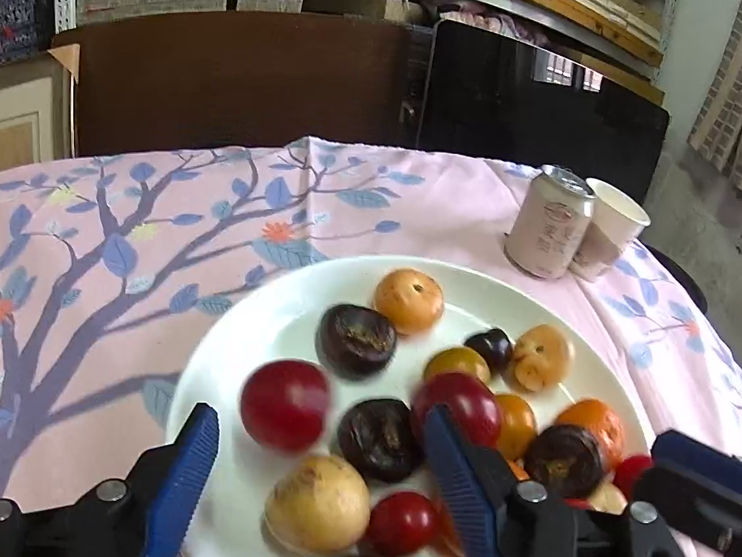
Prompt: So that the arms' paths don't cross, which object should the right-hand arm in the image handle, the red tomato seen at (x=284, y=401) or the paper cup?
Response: The paper cup

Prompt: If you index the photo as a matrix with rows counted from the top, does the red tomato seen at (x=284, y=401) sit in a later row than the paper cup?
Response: Yes

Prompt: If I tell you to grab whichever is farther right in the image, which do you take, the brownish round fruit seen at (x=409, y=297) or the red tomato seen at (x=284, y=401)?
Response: The brownish round fruit

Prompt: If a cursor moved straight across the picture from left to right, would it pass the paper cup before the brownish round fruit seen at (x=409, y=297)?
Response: No

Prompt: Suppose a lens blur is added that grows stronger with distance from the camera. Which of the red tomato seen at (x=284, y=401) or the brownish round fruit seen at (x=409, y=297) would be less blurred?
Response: The red tomato

